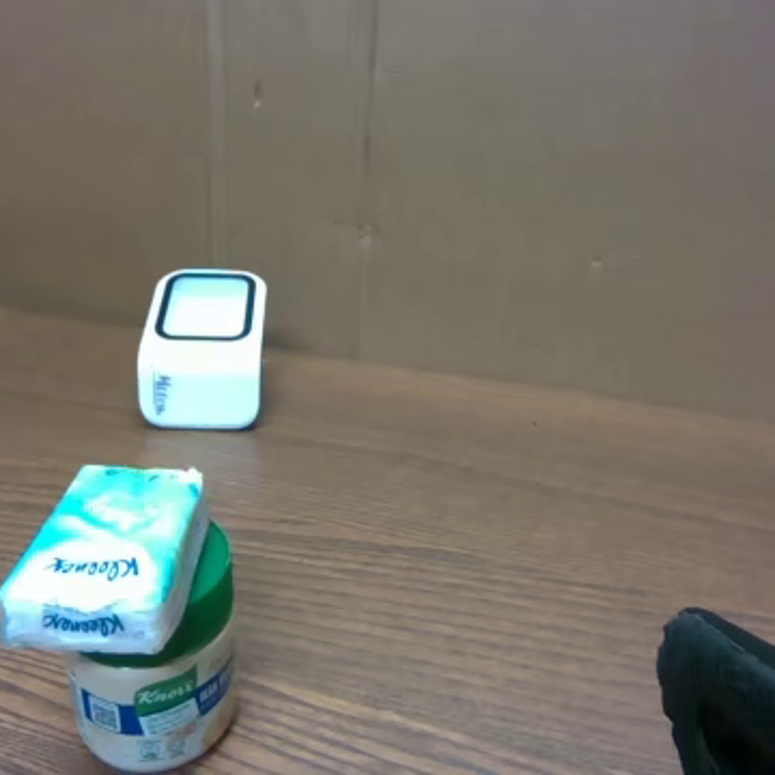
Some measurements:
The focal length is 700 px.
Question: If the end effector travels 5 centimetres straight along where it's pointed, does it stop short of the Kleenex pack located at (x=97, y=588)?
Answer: Yep

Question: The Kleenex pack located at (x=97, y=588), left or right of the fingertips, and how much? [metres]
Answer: 0.070 metres left

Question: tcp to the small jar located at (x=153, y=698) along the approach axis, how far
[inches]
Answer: Approx. 4.3 inches

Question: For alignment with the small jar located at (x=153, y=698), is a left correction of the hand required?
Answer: Yep

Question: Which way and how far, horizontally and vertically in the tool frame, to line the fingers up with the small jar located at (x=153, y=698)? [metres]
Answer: 0.063 metres left, then 0.135 metres down

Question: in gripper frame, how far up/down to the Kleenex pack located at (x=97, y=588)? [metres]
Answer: 0.073 metres down

